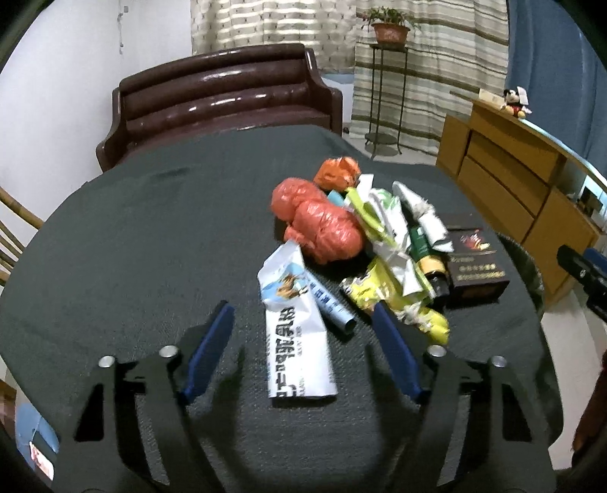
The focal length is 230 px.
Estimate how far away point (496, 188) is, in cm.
93.9
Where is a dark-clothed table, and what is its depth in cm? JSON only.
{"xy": [132, 242], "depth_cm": 20.0}
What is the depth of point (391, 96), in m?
1.61
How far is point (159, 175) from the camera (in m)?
0.31
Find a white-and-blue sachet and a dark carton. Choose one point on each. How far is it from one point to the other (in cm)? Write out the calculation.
White-and-blue sachet: at (298, 334), depth ≈ 12.3 cm
Dark carton: at (474, 261), depth ≈ 13.7 cm
Offset across the image ≈ 13.2 cm
Depth offset = 13.7 - 12.3 = 1.4 cm
Distance = √(offset across the image² + depth offset²) = √(13.2² + 1.4²) = 13.3 cm
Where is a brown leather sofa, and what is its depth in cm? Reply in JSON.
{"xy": [224, 99], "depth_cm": 161.5}
